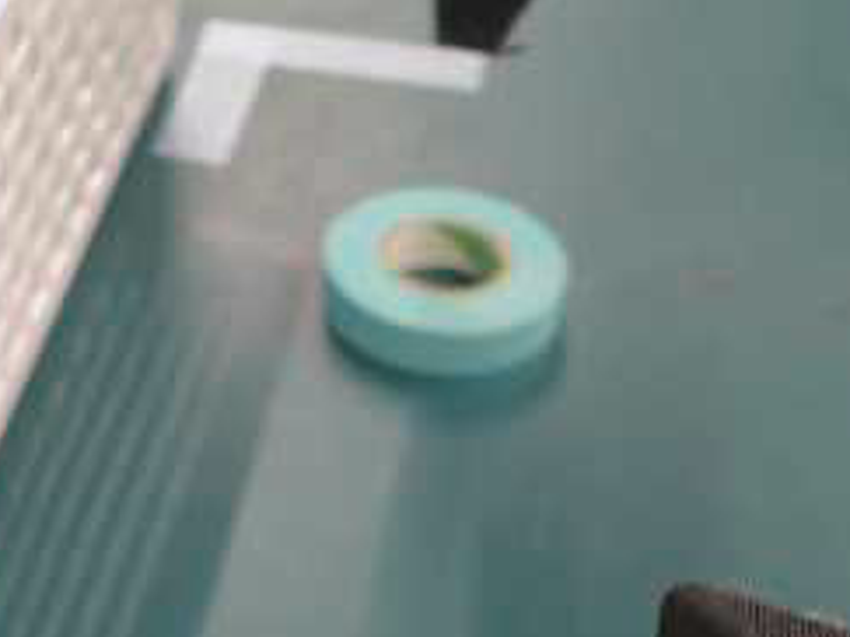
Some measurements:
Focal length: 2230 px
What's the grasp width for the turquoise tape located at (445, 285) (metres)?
0.051 metres

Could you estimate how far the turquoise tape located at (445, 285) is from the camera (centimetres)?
49.6 centimetres

